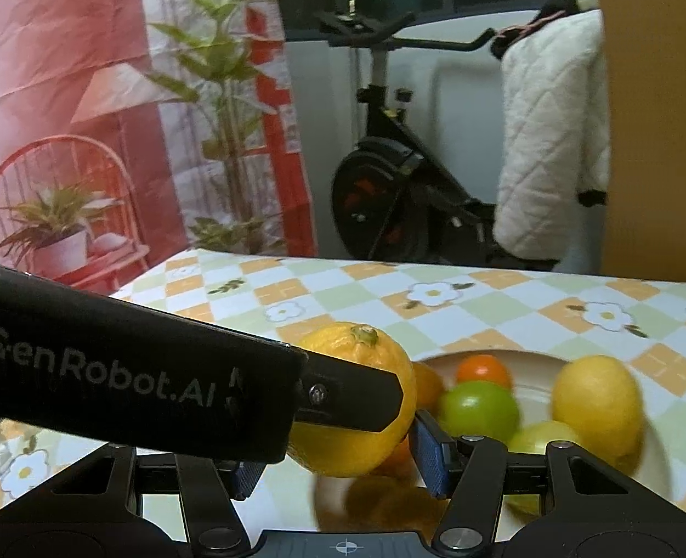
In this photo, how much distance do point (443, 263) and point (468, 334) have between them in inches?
39.60

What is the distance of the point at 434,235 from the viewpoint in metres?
1.265

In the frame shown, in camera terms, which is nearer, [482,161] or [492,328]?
[492,328]

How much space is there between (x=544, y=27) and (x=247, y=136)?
790 mm

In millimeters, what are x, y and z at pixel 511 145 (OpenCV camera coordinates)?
(331, -273, 737)

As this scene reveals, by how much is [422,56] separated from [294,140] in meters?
0.612

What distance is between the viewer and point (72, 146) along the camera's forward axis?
2.534ft

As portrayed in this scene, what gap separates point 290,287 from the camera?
474 millimetres

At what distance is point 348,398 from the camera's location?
9.7cm

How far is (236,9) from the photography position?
917 millimetres

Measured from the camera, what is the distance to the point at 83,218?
836mm

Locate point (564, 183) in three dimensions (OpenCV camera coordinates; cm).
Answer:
(40.6, -18.6, 66.5)

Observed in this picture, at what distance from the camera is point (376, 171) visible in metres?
1.281

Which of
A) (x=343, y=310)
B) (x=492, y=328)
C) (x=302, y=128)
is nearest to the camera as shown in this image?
(x=492, y=328)

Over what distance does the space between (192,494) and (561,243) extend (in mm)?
821

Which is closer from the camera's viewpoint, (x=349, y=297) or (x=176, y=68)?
(x=349, y=297)

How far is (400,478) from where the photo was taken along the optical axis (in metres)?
0.194

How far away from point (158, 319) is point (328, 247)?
63.63 inches

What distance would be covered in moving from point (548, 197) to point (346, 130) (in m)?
1.098

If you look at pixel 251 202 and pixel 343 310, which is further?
pixel 251 202

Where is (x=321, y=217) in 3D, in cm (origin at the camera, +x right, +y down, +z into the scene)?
(-8.7, -24.5, 162.2)

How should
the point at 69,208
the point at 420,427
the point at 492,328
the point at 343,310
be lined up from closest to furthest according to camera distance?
the point at 420,427 < the point at 492,328 < the point at 343,310 < the point at 69,208

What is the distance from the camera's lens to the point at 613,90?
1.418 ft
